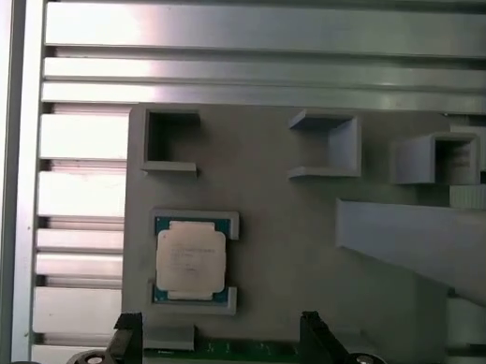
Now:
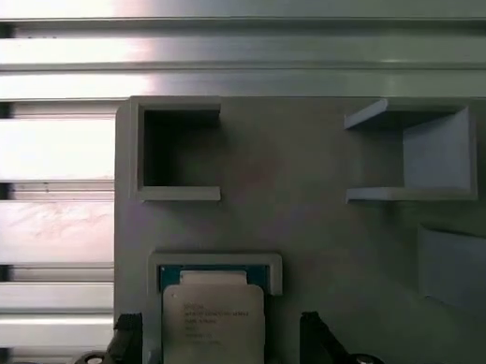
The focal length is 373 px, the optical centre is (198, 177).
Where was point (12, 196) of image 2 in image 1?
[53, 169]
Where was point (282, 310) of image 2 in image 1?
[240, 252]
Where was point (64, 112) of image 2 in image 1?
[92, 111]
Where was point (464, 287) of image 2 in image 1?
[356, 234]
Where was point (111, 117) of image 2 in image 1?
[126, 115]
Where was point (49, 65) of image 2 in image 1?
[82, 77]
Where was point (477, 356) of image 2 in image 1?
[374, 289]
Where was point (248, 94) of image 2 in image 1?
[222, 102]
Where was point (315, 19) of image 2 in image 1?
[271, 50]
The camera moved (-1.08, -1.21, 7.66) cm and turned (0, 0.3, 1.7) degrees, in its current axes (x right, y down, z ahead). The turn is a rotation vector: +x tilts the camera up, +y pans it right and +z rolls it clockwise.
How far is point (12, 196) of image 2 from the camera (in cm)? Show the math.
Same point in image 1: (53, 169)
Lens distortion: small
Without the rotation = (53, 169) rotated by (0, -0.3, -1.7) degrees = (51, 173)
Shift in x = 51 - 12 = 39 px
Pixels from centre = 51 - 198 = -147 px
Depth = (focal length × move right - pixels from centre × move ahead) / shift = (373 × (-1.08) - (-147) × 7.66) / 39 = (-402.84 - (-1126.02)) / 39 = 723.18 / 39 = 18.5 cm
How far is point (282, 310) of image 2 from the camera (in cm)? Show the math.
Same point in image 1: (240, 252)
Lens distortion: small
Without the rotation = (240, 252) rotated by (0, -0.3, -1.7) degrees = (240, 251)
Shift in y = 251 - 310 = -59 px
Pixels from centre = 251 - 177 = 74 px
Depth = (focal length × move down - pixels from centre × move ahead) / shift = (373 × (-1.21) - 74 × 7.66) / (-59) = (-451.33 - 566.84) / (-59) = -1018.17 / (-59) = 17.3 cm
